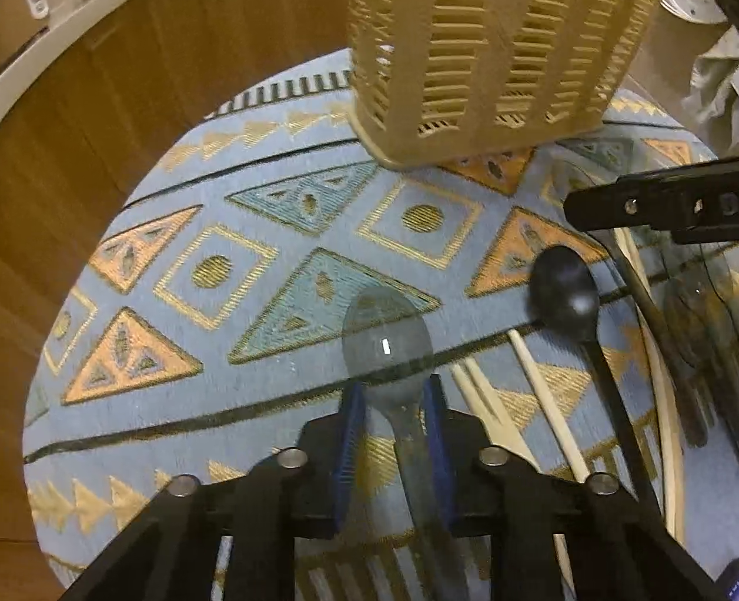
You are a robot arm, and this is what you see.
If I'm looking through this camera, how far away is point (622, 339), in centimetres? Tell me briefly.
About 13.8 cm from the camera.

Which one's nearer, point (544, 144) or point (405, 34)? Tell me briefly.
Point (405, 34) is nearer.

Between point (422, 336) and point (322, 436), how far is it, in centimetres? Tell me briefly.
6.4 cm or so.

